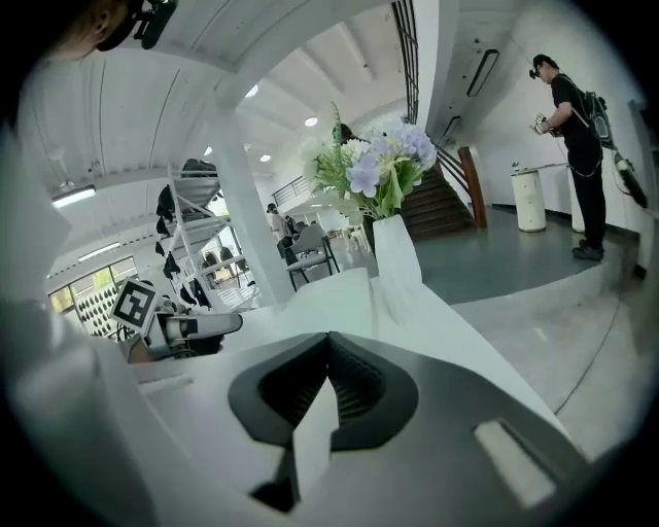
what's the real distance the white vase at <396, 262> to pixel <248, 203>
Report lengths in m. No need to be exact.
1.44 meters

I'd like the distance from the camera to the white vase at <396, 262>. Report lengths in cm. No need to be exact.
25 centimeters

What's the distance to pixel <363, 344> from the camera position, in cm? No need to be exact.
8 centimeters

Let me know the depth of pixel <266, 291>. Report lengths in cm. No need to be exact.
141 centimeters

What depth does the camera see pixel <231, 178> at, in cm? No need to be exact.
117 centimeters

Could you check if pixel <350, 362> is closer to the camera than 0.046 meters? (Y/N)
N

